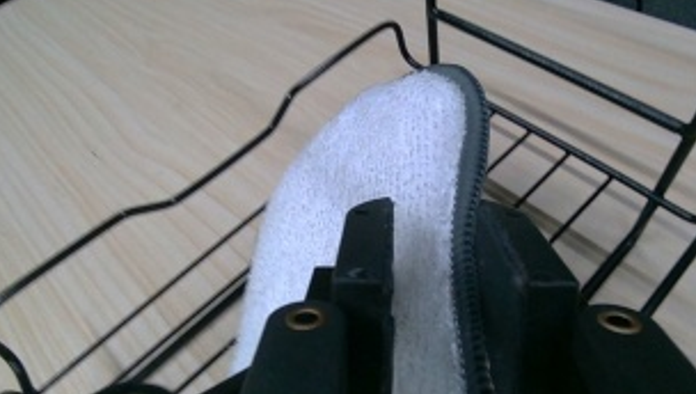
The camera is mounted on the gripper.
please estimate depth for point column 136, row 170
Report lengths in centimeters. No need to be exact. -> 27 cm or so.
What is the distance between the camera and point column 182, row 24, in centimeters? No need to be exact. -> 35 cm.
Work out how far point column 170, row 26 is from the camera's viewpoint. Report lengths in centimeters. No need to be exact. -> 35 cm or so.
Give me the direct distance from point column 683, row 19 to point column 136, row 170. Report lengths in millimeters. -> Straight line: 1367 mm.
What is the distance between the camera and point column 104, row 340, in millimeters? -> Its depth is about 212 mm.
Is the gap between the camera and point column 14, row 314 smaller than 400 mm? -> yes
